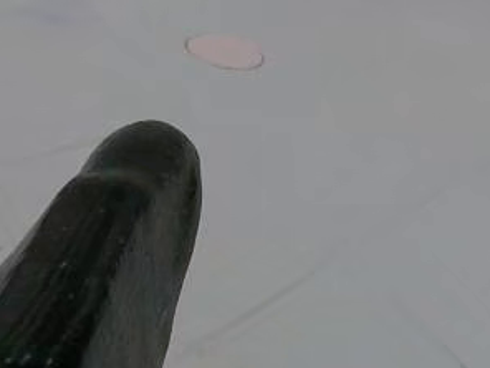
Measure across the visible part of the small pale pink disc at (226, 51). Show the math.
True size ≈ 5.0 cm
Opposite edges: (185, 48), (263, 55)
Size in the image = √((263 − 185)² + (55 − 48)²) = 78 px
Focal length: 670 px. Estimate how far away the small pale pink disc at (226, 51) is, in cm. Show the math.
Depth = focal length × true size / size in the image = 670 × 5.0 / 78 = 42.9 cm
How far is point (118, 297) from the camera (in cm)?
6.5
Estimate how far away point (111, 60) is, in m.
0.373
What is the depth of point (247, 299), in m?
0.236
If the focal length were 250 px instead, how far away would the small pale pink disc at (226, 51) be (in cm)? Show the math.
Depth = focal length × true size / size in the image = 250 × 5.0 / 78 = 16.0 cm
